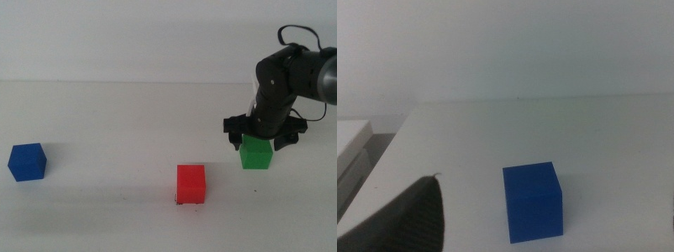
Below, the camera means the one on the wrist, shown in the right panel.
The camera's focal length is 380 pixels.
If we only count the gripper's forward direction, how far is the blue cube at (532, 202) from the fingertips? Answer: 0.175 m
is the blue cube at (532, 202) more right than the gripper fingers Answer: No
